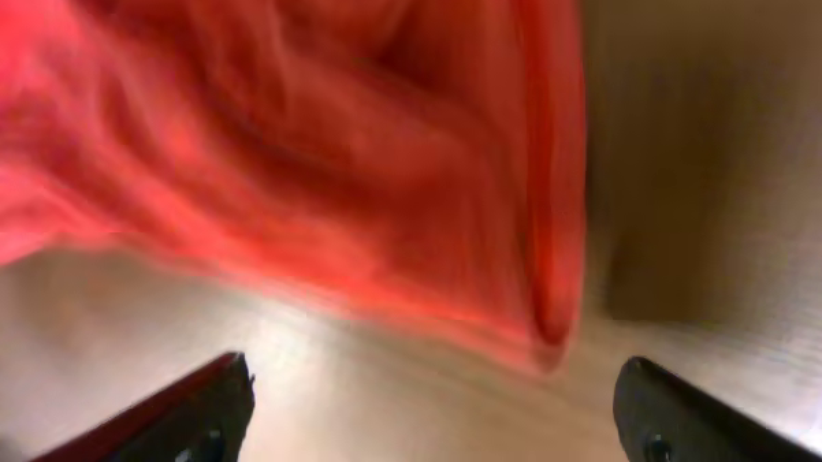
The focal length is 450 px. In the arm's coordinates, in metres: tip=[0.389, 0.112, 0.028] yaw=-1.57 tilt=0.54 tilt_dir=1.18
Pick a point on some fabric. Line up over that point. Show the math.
Fabric: at (287, 126)
Going straight down, the gripper lands at: (497, 310)
Error right in the picture ≈ -0.070 m
Error up in the picture ≈ 0.050 m
Picture right, in the arm's axes = (cos(yaw), sin(yaw)) = (cos(-1.57), sin(-1.57)) = (0.001, -1.000)
Picture up, in the arm's axes = (-sin(yaw), cos(yaw)) = (1.000, 0.001)
Move = error right × picture right + error up × picture up = -0.070 × (0.001, -1.000) + 0.050 × (1.000, 0.001) = (0.050, 0.070) m
Goal = tip + move = (0.389, 0.112) + (0.050, 0.070) = (0.439, 0.182) m
Length of the move = √(0.050² + 0.070²) = 0.086 m
Lined up before the move (within 0.02 m)? 0.086 ≥ 0.02, so no
